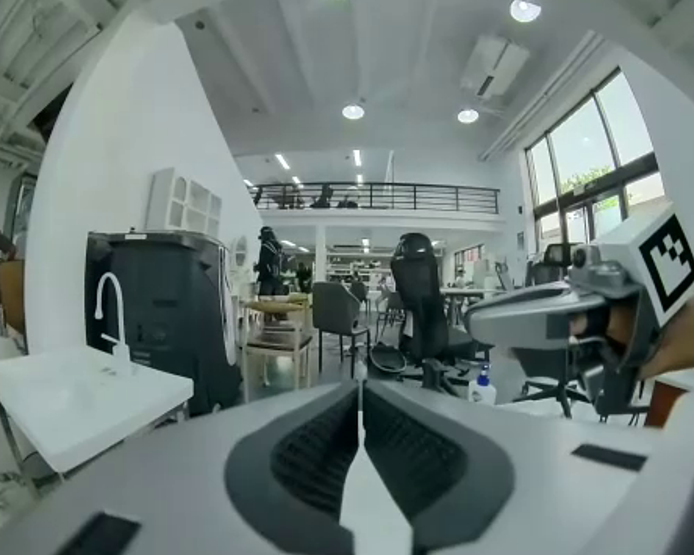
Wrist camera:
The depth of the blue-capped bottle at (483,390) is 1.6 feet.
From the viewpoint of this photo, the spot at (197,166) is 8.3 feet away.
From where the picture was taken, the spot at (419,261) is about 4.3 feet away.
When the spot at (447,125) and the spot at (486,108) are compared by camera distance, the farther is the spot at (447,125).
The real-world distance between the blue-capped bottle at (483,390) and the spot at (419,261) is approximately 3.0 feet.
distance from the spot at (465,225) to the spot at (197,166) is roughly 19.8 feet
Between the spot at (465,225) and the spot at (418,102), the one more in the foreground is the spot at (418,102).
